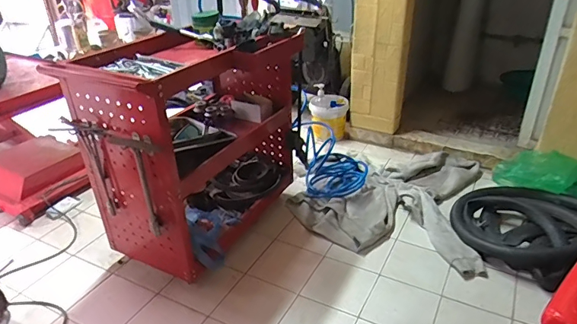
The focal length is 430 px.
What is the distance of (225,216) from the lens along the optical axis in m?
1.60

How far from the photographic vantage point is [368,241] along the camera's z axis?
1.58m

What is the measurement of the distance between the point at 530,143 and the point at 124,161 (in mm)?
2090

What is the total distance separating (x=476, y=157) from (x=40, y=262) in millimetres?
2090

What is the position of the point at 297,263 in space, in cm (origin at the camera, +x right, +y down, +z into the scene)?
(3.2, 36.7, 155.0)

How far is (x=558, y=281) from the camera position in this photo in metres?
1.39

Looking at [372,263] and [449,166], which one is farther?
[449,166]

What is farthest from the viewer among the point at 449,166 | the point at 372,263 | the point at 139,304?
the point at 449,166

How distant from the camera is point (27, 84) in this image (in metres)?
1.84

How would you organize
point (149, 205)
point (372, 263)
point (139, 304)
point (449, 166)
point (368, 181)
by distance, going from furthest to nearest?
point (449, 166) → point (368, 181) → point (372, 263) → point (139, 304) → point (149, 205)

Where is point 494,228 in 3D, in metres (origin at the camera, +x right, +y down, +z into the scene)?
(0.827, 0.267, 1.722)

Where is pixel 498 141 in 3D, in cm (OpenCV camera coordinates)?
(121.5, -12.1, 248.6)

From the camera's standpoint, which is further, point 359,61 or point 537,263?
point 359,61

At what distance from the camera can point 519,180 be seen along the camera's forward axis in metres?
1.92

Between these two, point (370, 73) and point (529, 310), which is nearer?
point (529, 310)

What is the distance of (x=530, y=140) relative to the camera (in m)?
2.30

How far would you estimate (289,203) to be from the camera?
1831 millimetres

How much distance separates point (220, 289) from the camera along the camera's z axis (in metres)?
1.41

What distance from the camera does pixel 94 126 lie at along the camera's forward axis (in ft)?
4.00

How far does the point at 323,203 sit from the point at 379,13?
0.95 m

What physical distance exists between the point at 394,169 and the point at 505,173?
1.582ft

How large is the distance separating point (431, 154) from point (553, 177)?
1.828ft

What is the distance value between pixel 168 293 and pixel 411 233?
36.98 inches
